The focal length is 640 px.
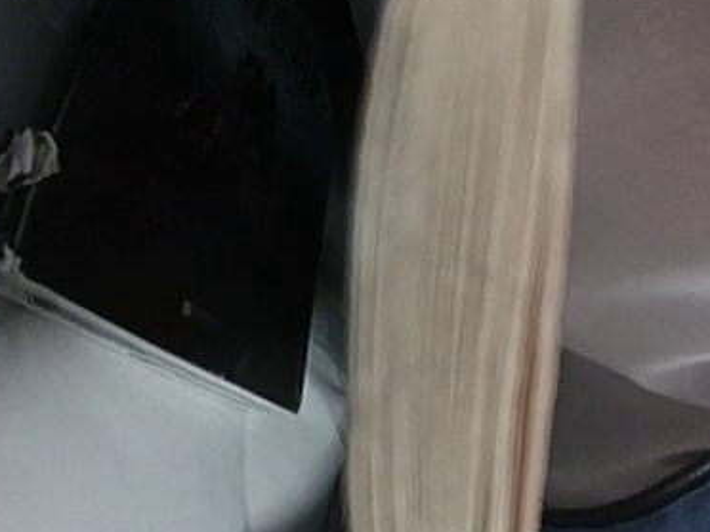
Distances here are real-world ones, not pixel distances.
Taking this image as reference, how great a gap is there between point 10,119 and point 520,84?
0.133 m

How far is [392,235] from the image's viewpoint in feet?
0.248

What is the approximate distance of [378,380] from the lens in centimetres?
7.6

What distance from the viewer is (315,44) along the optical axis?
0.951 feet

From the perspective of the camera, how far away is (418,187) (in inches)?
2.97

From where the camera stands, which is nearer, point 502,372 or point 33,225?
point 502,372

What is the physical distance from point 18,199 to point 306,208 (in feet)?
0.485

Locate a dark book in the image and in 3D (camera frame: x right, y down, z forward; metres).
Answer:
(207, 151), at (-0.050, -0.038, 0.209)

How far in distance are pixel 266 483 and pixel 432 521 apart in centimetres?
19.5

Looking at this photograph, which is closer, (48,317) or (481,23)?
(481,23)

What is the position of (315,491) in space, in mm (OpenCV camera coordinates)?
(-20, 104, 286)

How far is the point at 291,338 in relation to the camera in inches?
10.15

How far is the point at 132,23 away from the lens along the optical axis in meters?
0.179

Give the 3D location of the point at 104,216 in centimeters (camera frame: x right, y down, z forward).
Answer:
(-6.8, -1.4, 16.6)

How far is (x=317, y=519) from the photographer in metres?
0.285

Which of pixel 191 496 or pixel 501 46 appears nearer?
pixel 501 46

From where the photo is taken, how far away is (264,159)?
244mm
